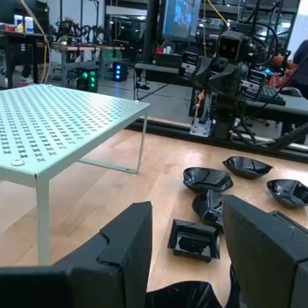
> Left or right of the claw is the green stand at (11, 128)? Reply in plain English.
Left, as far as I can tell.
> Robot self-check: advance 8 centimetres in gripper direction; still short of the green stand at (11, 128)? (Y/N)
Y.
